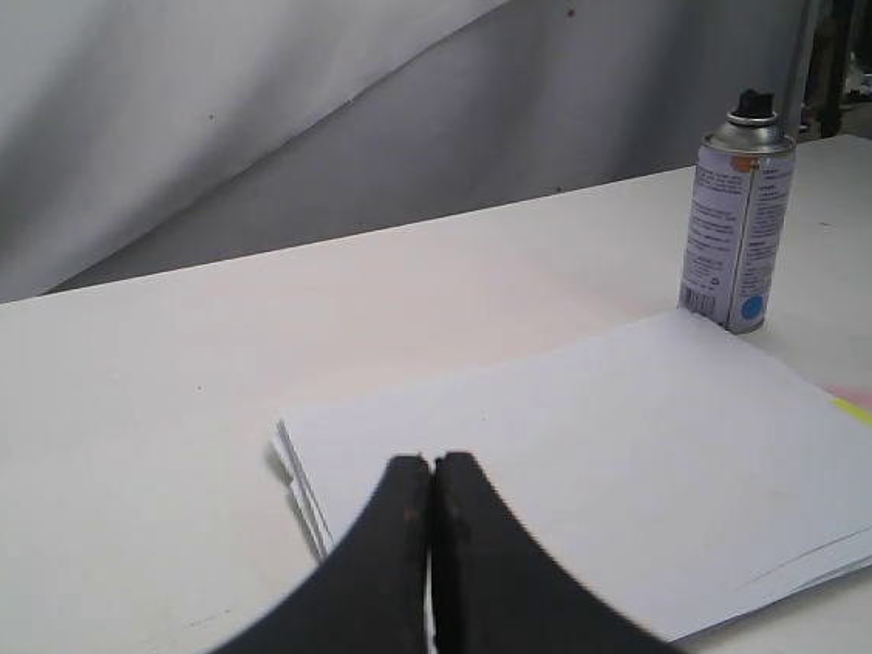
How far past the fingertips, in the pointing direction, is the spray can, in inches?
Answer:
15.6 inches
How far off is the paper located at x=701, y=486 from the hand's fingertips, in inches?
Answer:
12.5 inches
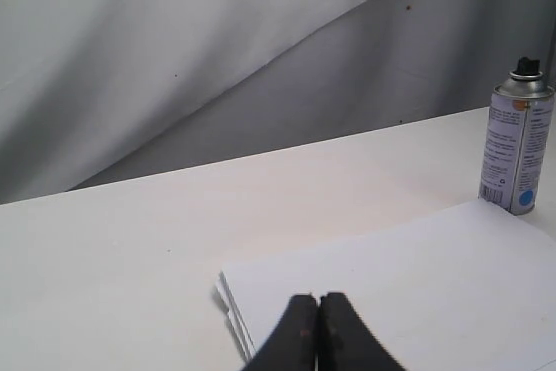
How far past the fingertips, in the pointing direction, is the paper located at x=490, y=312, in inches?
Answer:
9.8 inches
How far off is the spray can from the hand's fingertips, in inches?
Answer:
17.5 inches
